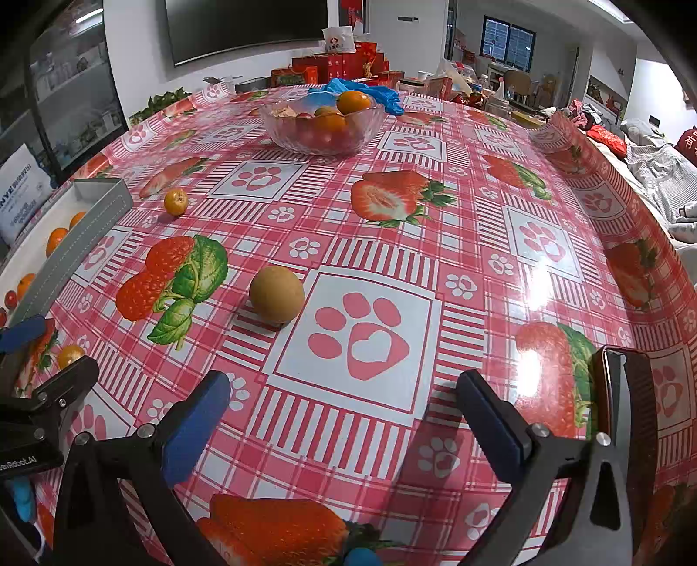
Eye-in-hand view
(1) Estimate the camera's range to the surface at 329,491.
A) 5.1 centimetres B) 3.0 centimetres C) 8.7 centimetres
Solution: C) 8.7 centimetres
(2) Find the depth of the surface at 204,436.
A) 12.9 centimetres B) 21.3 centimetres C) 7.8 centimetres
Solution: C) 7.8 centimetres
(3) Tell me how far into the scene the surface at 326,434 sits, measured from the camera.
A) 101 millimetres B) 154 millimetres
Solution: A) 101 millimetres
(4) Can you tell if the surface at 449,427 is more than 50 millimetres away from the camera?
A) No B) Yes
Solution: B) Yes
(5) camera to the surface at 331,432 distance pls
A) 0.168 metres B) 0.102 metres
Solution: B) 0.102 metres
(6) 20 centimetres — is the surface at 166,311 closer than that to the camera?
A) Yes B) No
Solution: A) Yes
